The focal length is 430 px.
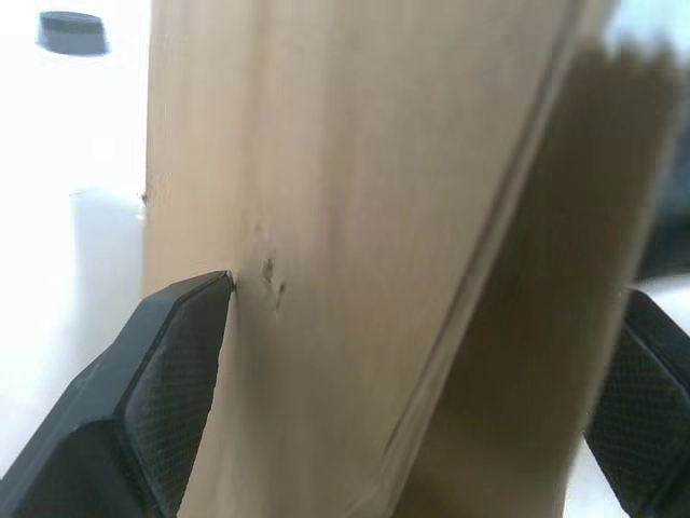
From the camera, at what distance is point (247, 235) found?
0.304ft

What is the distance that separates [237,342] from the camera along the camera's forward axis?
0.097 m

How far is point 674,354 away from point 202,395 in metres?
0.079

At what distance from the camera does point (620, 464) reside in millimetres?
70

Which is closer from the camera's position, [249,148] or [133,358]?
[133,358]

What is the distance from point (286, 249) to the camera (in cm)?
7.9

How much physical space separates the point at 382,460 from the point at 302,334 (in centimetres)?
2.5

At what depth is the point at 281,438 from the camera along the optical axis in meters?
0.081

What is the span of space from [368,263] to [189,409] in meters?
0.040

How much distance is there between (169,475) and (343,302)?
1.49 inches

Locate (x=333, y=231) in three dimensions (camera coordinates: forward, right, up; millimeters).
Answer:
(67, -2, 4)

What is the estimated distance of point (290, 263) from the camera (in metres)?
0.078

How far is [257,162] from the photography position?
88 mm

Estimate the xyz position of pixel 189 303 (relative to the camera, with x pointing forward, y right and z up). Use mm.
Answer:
(74, -27, -8)

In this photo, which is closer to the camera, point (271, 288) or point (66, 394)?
point (66, 394)

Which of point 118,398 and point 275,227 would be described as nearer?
point 118,398

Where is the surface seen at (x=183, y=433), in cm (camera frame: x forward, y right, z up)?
(6.9, -2.7, -2.9)

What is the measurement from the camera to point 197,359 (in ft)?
0.248

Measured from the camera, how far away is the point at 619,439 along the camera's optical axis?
0.231ft

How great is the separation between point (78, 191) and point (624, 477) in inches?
11.32

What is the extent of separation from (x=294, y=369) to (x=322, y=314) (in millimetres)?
15
